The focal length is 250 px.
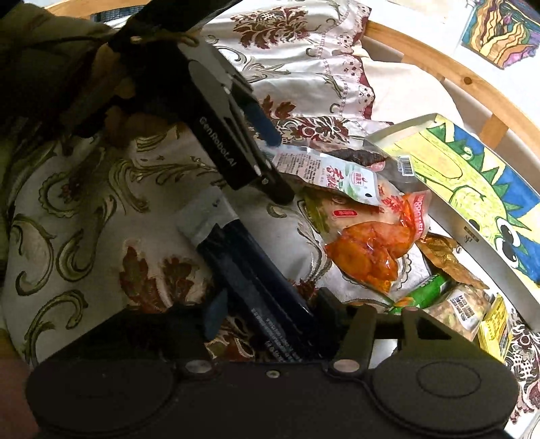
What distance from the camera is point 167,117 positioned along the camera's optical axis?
15.3 cm

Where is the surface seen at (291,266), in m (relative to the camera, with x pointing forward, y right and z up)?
(0.172, 0.013, -0.022)

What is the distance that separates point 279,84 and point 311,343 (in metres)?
0.327

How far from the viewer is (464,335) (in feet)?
0.359

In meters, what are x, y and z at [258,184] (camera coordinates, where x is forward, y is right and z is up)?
(0.174, -0.010, 0.034)

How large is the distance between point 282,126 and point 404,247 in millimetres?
225

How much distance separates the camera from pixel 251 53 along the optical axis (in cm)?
38.5

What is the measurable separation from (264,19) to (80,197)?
428 mm

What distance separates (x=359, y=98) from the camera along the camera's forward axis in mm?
387

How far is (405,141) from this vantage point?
35.6cm

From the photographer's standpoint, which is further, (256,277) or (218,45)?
(218,45)

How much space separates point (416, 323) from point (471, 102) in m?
0.565

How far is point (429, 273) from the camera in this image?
204 millimetres

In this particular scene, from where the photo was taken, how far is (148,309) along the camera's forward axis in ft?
0.373

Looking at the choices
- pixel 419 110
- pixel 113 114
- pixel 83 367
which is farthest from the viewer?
pixel 419 110

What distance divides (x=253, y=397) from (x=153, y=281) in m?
0.100

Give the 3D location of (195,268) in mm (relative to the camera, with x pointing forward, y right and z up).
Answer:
(163, -52, -23)

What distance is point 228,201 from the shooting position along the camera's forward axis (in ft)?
0.630

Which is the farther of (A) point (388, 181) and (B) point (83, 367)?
(A) point (388, 181)

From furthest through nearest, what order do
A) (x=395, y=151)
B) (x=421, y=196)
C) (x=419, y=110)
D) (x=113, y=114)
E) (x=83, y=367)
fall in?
(x=419, y=110)
(x=395, y=151)
(x=421, y=196)
(x=113, y=114)
(x=83, y=367)

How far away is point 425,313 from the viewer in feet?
0.265

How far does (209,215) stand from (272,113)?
22.0cm

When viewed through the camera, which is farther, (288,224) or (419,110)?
(419,110)
